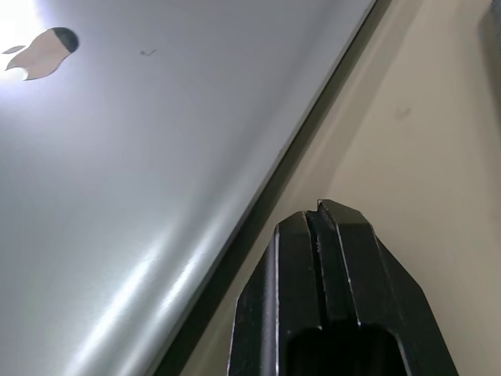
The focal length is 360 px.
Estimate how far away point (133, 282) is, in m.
0.087
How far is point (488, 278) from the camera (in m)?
0.095
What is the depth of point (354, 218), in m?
0.078
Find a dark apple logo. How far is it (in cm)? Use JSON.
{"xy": [49, 49], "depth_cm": 12.2}
